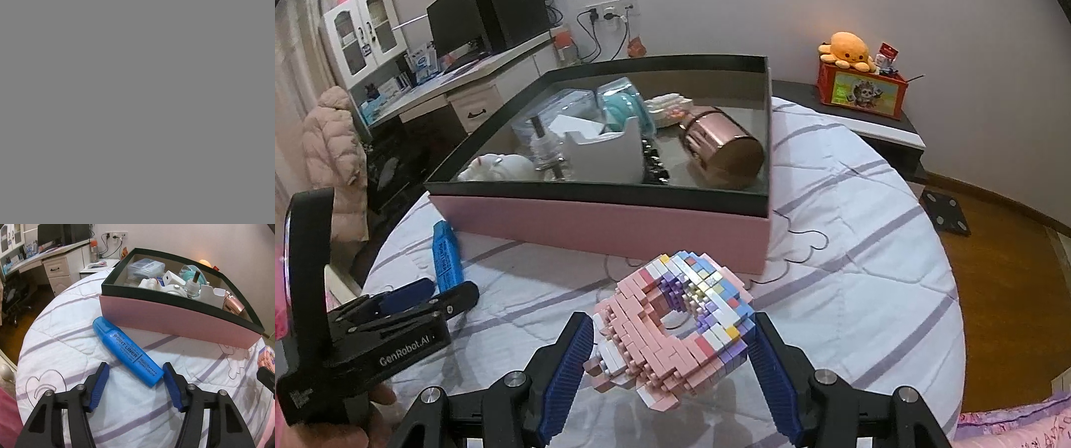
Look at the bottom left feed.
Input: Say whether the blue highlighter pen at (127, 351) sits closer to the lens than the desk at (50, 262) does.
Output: Yes.
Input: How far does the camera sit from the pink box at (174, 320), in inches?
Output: 5.0 inches.
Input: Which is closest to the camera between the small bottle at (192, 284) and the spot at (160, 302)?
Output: The spot at (160, 302).
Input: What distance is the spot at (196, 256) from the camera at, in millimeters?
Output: 888 millimeters.
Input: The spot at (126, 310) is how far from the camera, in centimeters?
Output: 12.8 centimeters.
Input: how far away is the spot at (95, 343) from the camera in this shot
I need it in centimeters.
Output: 12.9 centimeters.
